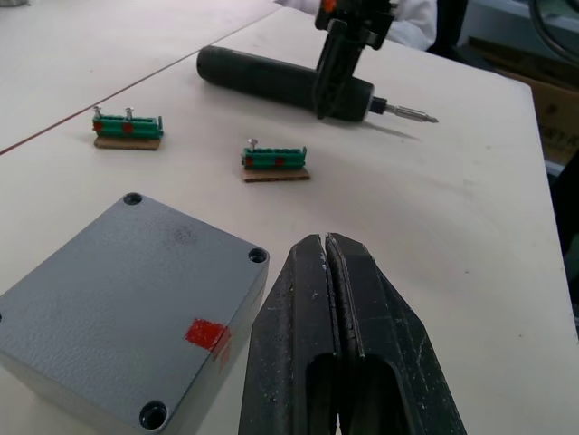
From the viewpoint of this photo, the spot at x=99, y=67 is 13.3in away.
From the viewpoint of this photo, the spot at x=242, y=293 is 5.2in away.
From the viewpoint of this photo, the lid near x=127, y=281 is 5.0in away.
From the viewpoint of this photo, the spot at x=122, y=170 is 9.6in away.
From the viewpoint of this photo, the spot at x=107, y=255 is 5.3in away.
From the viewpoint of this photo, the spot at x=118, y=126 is 10.1in away.
